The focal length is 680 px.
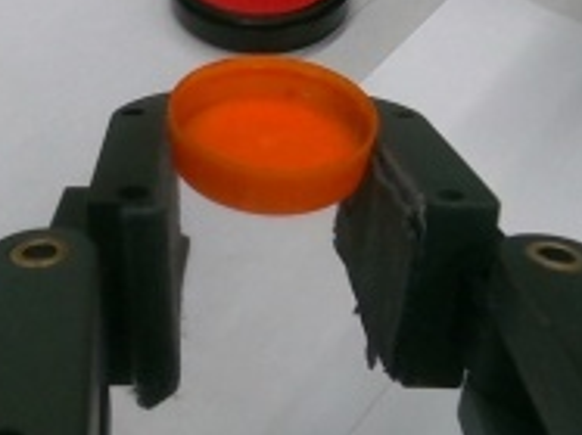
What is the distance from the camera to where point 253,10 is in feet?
0.78

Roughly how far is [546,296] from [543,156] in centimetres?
16.4

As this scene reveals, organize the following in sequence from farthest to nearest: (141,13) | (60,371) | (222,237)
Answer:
(141,13) > (222,237) > (60,371)

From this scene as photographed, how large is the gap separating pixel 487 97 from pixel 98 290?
0.19 metres

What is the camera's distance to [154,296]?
8.1cm

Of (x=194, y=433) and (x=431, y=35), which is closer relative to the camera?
(x=194, y=433)

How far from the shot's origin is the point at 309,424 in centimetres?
16.5

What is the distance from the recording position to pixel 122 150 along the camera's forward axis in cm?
9.1

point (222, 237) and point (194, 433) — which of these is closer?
point (194, 433)

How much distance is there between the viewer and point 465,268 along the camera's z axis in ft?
0.27

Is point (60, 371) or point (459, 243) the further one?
point (459, 243)

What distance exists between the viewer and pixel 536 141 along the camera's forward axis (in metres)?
0.23

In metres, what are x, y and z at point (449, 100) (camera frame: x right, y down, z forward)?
(0.052, -0.039, 0.234)

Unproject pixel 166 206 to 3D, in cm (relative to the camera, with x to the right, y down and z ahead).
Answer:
(-1.6, -0.1, 8.2)

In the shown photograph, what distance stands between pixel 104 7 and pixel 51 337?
0.22 m

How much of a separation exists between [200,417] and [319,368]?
3.3 centimetres

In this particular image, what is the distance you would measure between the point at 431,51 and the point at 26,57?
14.6 cm

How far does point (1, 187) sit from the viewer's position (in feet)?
0.66

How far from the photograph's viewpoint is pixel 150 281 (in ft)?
0.26

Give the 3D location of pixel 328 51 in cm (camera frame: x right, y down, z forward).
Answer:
(1.3, -6.0, 24.6)

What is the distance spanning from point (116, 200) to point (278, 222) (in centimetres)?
12.2

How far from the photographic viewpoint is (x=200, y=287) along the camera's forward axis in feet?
0.61

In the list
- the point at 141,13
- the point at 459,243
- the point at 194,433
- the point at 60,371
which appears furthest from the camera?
the point at 141,13
